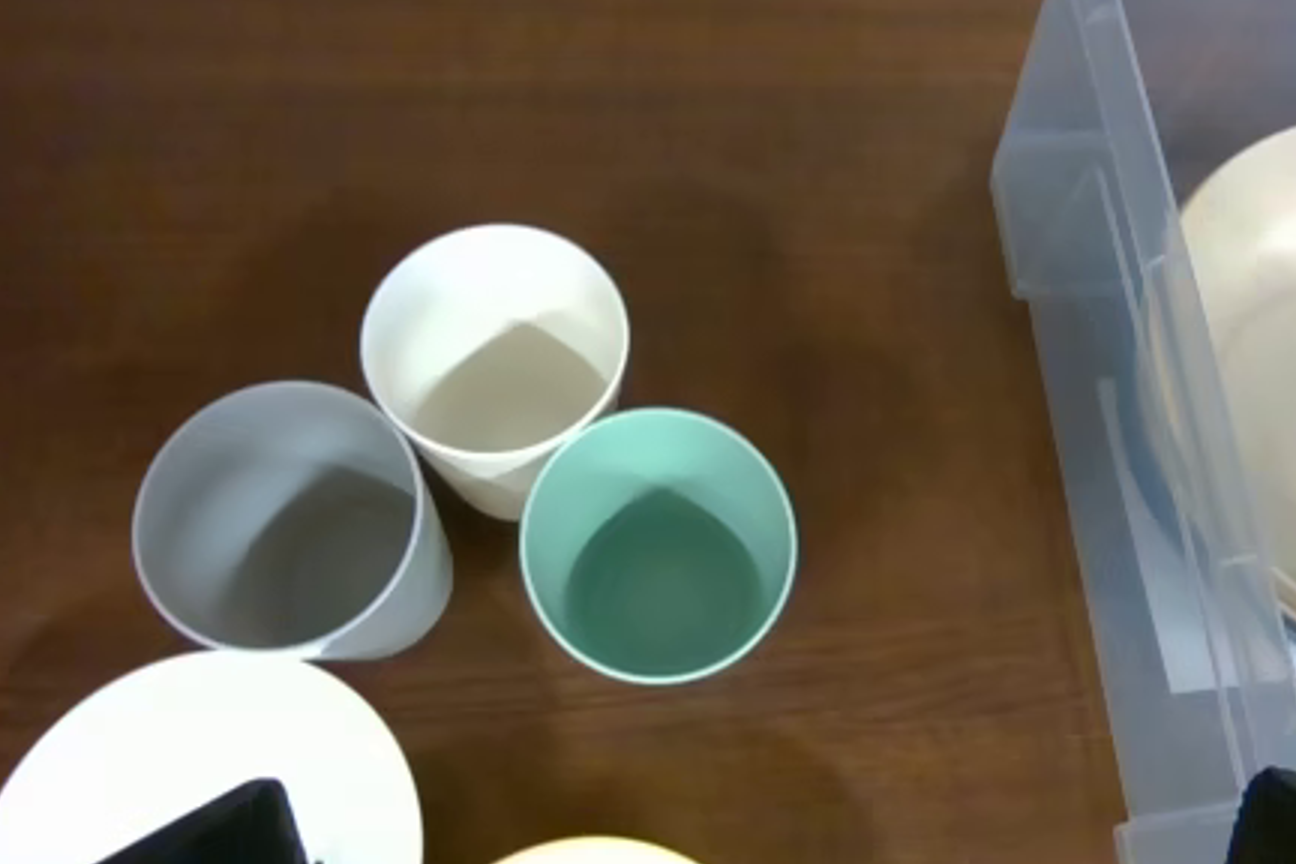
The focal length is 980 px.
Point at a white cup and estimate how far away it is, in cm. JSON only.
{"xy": [493, 319], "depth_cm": 33.1}
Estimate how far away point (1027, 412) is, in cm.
38.6
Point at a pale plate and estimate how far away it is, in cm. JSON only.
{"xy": [208, 721], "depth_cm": 29.2}
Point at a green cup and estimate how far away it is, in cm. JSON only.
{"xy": [661, 523], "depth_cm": 34.2}
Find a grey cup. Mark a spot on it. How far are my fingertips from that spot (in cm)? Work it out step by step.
Where the fingertips would meet: pixel (768, 830), depth ~ 9.5 cm
Grey cup: pixel (286, 532), depth ~ 32.3 cm
Forward = object depth - fingertip depth = 32.3 - 9.5 = 22.8 cm
Right of the fingertips ~ -16.3 cm
Down from the fingertips ~ -1.8 cm
Distance = sqrt(forward**2 + right**2 + down**2) = sqrt(22.8**2 + (-16.3)**2 + (-1.8)**2) = 28.1 cm
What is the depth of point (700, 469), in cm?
30.9
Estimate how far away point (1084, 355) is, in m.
0.332
